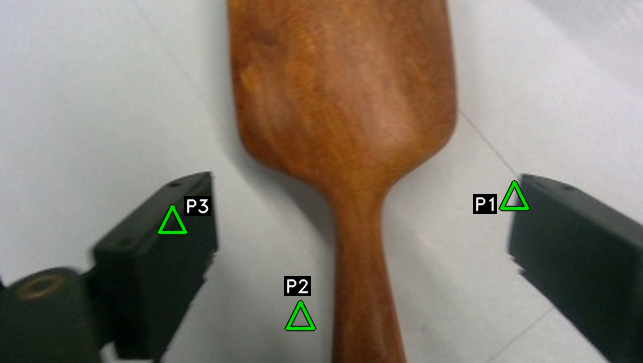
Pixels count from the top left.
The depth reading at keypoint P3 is 75 millimeters.
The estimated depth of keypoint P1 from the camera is 157 millimeters.
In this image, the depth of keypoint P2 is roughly 148 millimeters.
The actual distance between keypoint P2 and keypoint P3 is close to 89 millimeters.
